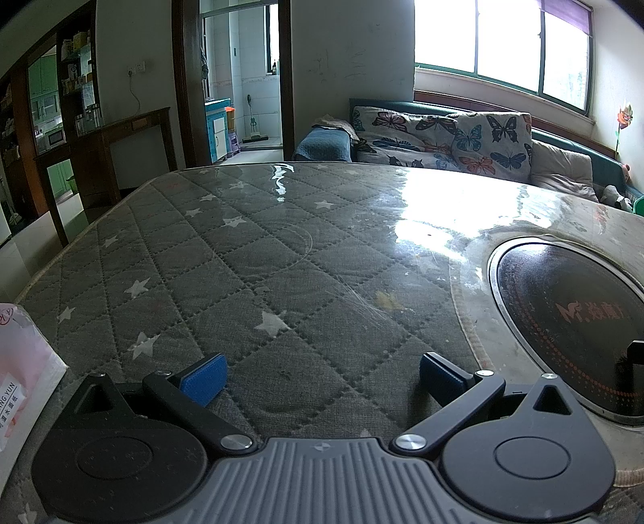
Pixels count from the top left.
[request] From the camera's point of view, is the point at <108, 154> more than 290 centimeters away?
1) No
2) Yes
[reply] 1
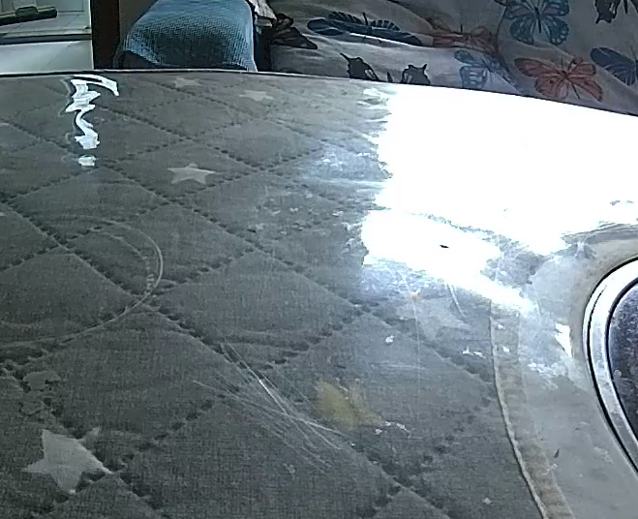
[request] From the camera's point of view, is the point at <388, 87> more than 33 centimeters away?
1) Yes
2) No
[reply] 1
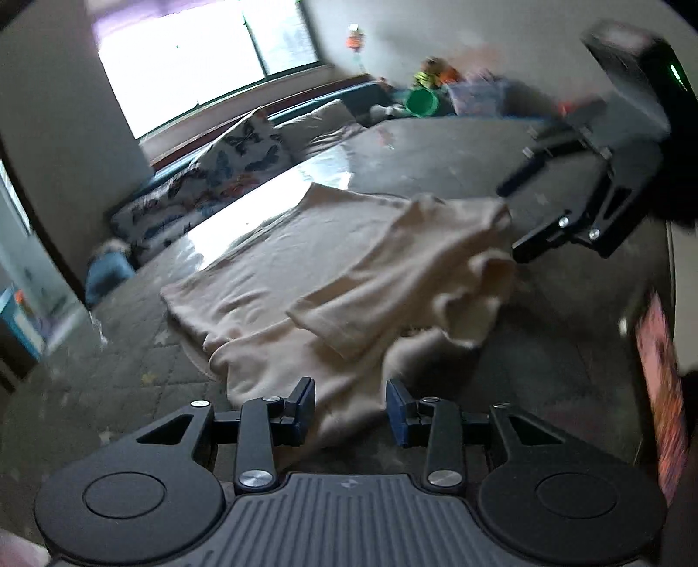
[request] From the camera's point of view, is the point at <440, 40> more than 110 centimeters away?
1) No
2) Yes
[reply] 2
